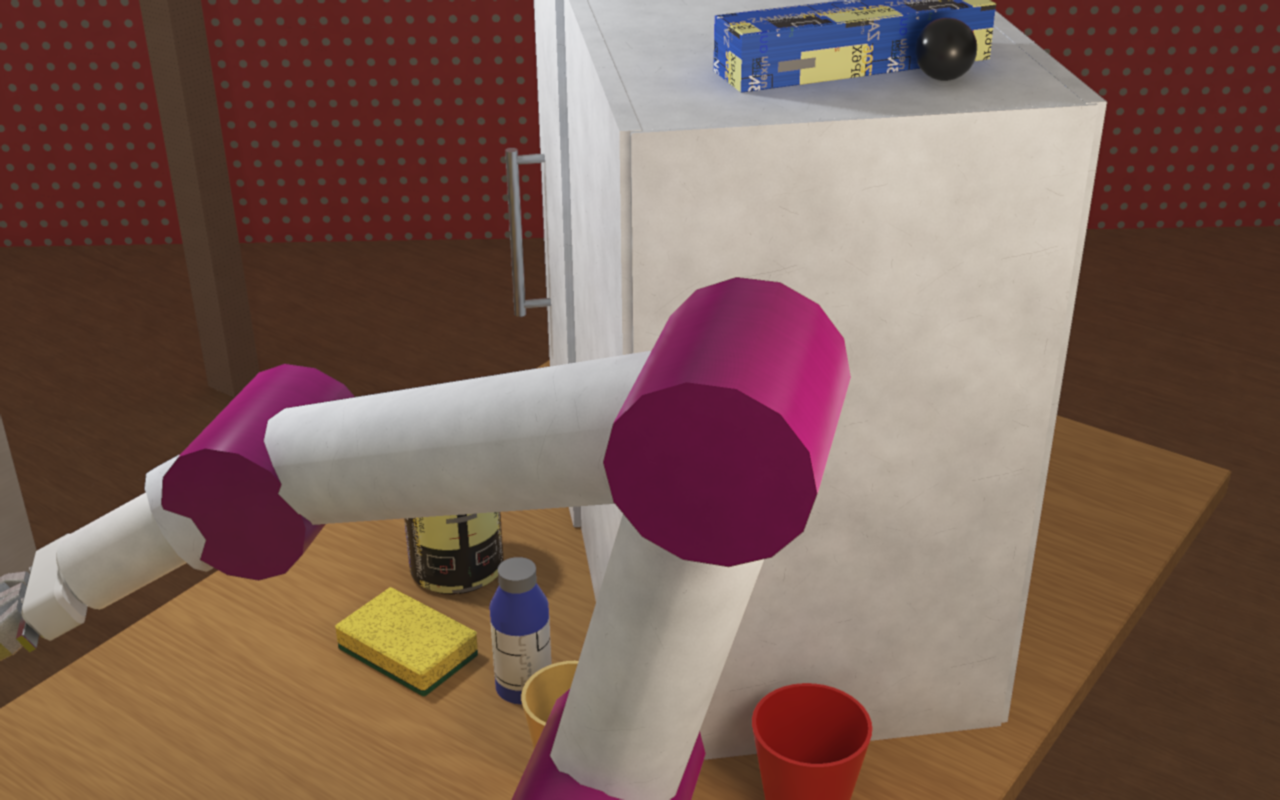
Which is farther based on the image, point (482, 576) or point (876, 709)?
point (482, 576)

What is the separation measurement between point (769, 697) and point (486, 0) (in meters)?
2.979

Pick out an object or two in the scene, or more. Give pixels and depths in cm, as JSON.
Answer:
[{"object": "bottle", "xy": [518, 628], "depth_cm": 118.7}, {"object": "cup", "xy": [810, 738], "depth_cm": 114.3}]

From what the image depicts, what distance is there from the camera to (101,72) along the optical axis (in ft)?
12.654

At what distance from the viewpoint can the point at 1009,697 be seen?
3.913 ft

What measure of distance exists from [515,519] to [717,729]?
0.371 m

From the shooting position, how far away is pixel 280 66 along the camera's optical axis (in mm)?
3860

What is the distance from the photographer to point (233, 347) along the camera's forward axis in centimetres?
334.1

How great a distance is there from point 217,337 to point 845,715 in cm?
249.1

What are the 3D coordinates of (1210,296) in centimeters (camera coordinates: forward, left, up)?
(379.8, -144.7, 26.3)

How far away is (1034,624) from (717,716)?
33.1cm

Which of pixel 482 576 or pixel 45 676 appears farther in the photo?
pixel 45 676

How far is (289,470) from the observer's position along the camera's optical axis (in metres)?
0.905

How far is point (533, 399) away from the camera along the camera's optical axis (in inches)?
30.33

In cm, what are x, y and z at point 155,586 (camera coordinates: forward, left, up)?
(280.7, 90.8, -35.0)

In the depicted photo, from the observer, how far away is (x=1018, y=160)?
94.7 cm

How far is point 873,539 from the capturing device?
1.085 m

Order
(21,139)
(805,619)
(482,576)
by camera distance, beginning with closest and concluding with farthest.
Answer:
(805,619), (482,576), (21,139)
